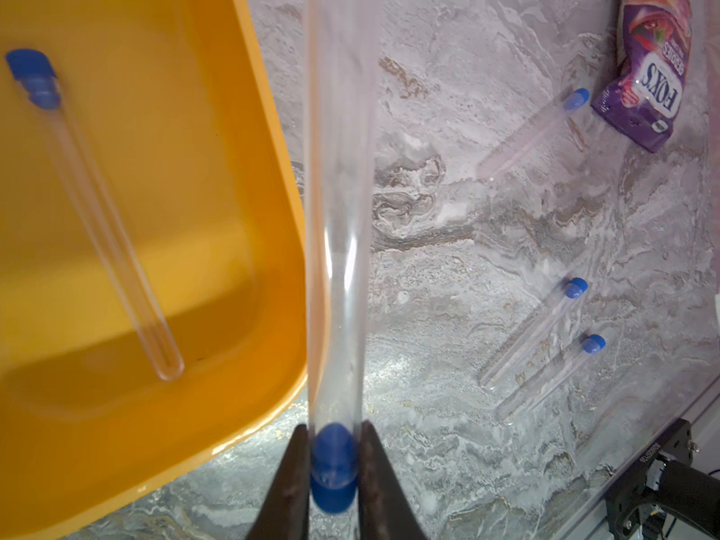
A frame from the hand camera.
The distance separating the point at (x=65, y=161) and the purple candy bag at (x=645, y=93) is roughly 20.1 inches.
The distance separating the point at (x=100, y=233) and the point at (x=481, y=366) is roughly 12.0 inches.
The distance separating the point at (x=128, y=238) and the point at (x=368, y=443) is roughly 6.2 inches.
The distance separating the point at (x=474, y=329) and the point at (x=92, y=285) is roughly 11.1 inches.
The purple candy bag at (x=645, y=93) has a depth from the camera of 13.6 inches.
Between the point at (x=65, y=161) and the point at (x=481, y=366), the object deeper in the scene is the point at (x=481, y=366).
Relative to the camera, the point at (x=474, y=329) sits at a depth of 11.2 inches.
